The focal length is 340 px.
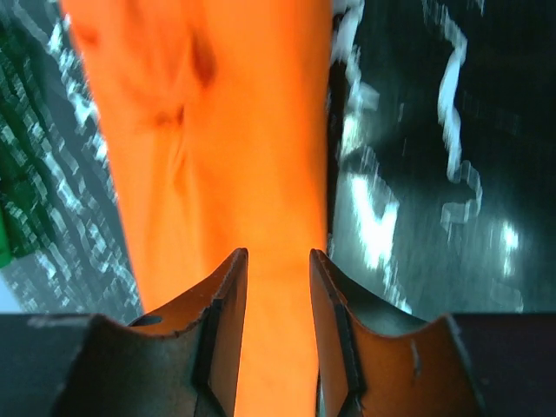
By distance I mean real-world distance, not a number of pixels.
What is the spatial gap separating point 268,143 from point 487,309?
0.458 feet

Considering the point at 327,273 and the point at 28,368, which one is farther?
the point at 327,273

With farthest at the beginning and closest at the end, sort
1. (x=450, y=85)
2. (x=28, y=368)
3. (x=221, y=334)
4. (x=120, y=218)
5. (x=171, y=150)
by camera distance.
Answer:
1. (x=120, y=218)
2. (x=171, y=150)
3. (x=450, y=85)
4. (x=221, y=334)
5. (x=28, y=368)

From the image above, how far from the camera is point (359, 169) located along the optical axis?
0.17m

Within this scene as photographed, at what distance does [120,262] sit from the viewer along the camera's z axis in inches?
13.72

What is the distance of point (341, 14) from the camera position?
0.471ft

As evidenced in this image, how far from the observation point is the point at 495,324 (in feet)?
0.11

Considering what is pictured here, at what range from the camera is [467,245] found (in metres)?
0.16

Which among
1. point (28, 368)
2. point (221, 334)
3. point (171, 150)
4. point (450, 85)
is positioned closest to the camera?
point (28, 368)

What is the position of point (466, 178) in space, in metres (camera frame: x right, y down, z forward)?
(0.080, -0.015, 0.146)

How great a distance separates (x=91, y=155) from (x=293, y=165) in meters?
0.20

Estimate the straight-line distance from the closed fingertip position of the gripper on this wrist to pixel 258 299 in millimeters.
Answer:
103

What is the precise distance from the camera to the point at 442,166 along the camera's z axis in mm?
149

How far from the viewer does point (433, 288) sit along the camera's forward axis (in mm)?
177

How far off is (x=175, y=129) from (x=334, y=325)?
183 mm

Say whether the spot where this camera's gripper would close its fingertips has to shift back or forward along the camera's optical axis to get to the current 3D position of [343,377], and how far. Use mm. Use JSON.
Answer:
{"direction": "back", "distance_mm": 79}

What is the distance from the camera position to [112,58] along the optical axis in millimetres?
222

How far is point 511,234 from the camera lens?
0.15 m

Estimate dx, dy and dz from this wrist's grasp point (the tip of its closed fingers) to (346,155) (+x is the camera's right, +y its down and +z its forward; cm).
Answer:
(3.4, -4.8, 2.1)

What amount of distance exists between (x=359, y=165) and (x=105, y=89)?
188mm

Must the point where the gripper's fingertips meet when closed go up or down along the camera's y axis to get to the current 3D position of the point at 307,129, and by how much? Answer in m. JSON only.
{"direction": "up", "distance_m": 0.061}

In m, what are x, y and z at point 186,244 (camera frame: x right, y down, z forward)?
(-0.074, 0.025, 0.265)

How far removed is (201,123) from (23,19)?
0.598 ft

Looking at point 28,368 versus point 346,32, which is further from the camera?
point 346,32

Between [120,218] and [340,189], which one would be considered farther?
[120,218]

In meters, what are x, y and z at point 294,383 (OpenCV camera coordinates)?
(0.011, 0.135, 0.266)

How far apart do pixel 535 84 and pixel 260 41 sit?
11.4 centimetres
